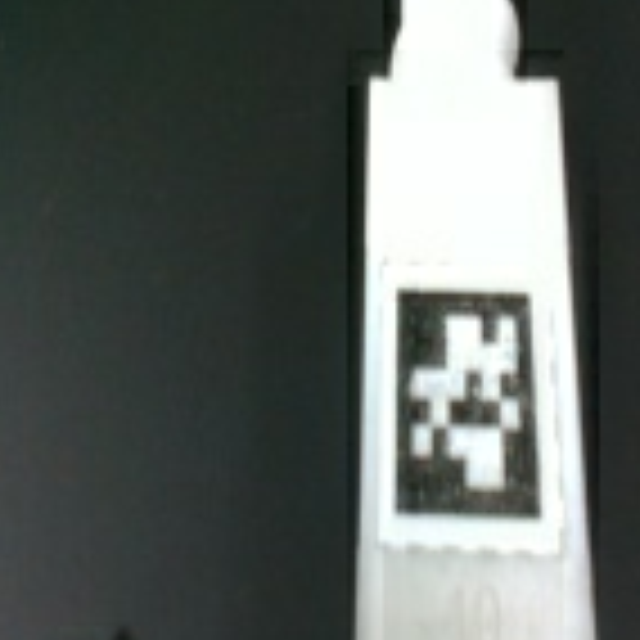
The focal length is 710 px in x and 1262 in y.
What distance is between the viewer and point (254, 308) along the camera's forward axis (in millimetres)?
143

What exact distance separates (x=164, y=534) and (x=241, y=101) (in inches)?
2.22

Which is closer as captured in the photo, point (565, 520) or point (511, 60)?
point (565, 520)

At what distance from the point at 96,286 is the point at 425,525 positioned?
0.268ft

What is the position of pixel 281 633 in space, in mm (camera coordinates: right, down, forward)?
(-7, 30, 124)

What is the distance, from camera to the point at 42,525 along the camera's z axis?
0.134 metres

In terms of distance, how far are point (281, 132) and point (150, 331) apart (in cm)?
3.6

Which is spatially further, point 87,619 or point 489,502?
point 87,619

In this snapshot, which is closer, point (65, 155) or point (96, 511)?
point (96, 511)

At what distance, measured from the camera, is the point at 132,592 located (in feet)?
0.421

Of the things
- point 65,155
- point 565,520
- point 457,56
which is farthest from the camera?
point 65,155

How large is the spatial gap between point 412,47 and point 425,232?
28mm

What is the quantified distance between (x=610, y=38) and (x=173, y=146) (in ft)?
0.317

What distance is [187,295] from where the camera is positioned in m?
0.145

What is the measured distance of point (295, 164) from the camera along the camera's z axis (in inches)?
5.98

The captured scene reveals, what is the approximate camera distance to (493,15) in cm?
12.6

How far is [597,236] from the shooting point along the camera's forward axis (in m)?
0.139

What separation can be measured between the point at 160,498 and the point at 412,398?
0.181 ft

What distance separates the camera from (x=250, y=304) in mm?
143

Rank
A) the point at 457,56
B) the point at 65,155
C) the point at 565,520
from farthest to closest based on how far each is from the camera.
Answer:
the point at 65,155
the point at 457,56
the point at 565,520

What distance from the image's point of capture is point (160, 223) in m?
0.151

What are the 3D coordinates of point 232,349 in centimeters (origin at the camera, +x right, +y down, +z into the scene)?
(-1.7, 0.3, 14.1)

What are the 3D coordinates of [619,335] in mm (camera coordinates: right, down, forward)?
(58, 2, 133)
